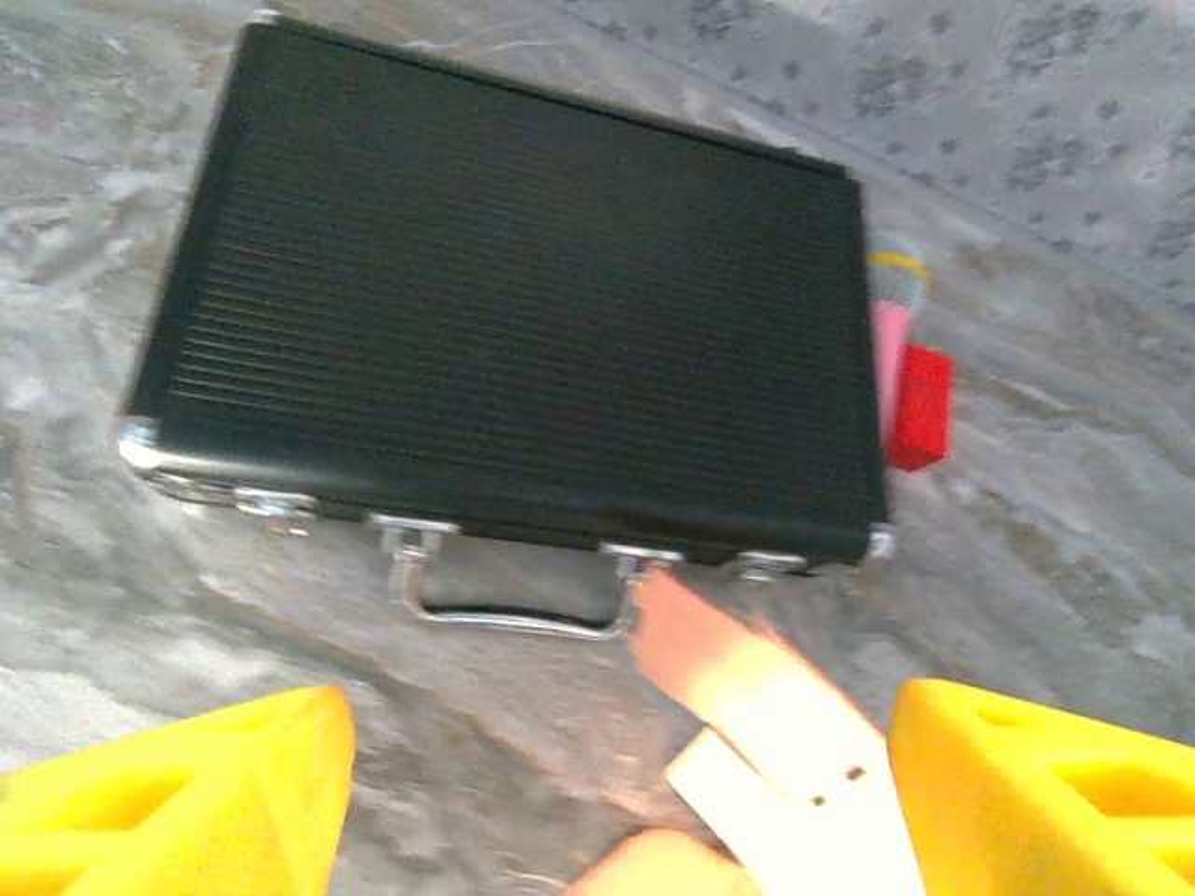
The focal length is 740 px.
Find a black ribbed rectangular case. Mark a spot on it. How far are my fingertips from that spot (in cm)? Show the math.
Where the fingertips would meet: at (616, 724), depth ≈ 9.3 cm
Black ribbed rectangular case: at (506, 318), depth ≈ 28.9 cm
Forward = object depth - fingertip depth = 28.9 - 9.3 = 19.6 cm
Right of the fingertips ≈ -4.1 cm
Down from the fingertips ≈ -8.7 cm
Distance = √(forward² + right² + down²) = √(19.6² + (-4.1)² + (-8.7)²) = 21.8 cm
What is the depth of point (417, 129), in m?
0.305
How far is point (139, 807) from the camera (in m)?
0.072
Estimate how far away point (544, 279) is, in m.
0.299
